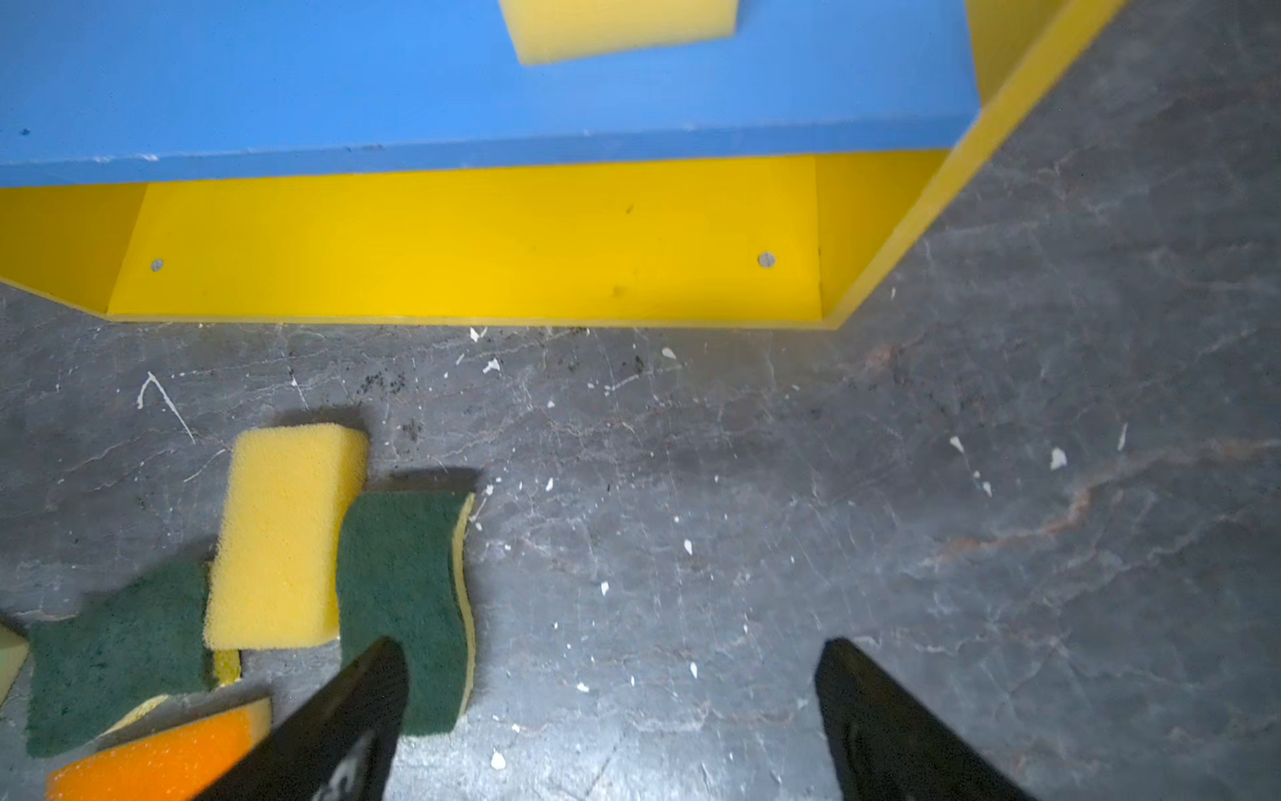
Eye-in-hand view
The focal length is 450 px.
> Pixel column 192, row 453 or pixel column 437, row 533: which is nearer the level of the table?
pixel column 192, row 453
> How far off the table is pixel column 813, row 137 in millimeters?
139
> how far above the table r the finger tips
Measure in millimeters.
157
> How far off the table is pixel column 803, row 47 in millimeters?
144
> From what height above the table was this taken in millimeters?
260
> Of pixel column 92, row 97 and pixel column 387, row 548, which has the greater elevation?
pixel column 92, row 97
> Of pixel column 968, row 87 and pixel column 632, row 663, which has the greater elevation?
pixel column 968, row 87
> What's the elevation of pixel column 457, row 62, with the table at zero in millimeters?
144
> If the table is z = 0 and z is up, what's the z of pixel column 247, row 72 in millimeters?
144
